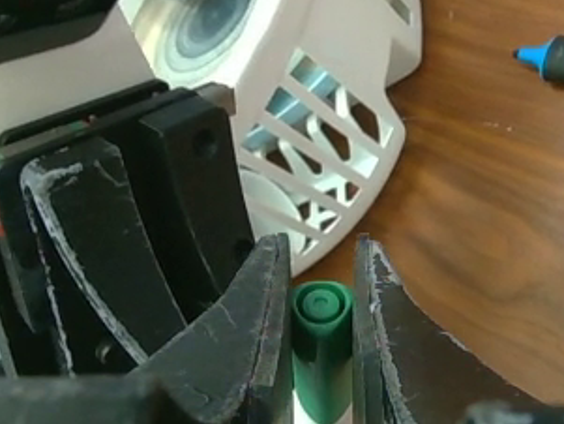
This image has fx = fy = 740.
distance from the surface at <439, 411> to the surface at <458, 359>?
They're about 2 cm apart.
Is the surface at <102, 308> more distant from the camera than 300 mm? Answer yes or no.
No.
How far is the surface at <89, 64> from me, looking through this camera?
19 cm, roughly.
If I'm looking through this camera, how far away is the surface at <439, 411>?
Its depth is about 7 cm.
